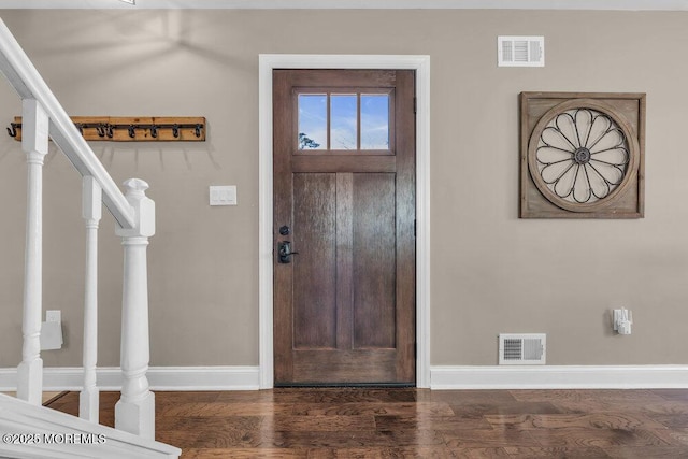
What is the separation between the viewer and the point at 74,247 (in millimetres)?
2529

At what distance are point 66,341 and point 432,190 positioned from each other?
243 cm

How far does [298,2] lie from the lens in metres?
2.51

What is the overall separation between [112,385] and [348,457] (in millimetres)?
1593

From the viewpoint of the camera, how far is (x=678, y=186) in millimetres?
2568

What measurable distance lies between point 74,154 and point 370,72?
183cm

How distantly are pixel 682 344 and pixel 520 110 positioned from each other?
1771 millimetres

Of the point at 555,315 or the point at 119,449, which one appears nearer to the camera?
the point at 119,449

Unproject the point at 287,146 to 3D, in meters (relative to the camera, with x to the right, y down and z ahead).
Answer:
(-0.35, -0.51, 2.55)

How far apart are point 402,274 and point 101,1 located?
246 centimetres

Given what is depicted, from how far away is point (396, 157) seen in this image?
8.42ft

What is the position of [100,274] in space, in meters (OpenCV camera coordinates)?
(-1.49, 0.28, 2.53)

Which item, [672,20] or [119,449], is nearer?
[119,449]

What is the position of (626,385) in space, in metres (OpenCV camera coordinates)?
(1.73, 0.96, 2.54)

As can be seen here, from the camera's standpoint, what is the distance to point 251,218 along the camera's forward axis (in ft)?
8.39

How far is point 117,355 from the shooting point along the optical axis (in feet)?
8.26

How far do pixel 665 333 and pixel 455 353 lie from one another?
132 centimetres

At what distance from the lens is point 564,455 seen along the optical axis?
5.92 ft

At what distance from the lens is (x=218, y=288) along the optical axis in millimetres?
2562

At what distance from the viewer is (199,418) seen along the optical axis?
2.15 m

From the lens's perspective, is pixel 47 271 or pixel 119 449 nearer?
pixel 119 449
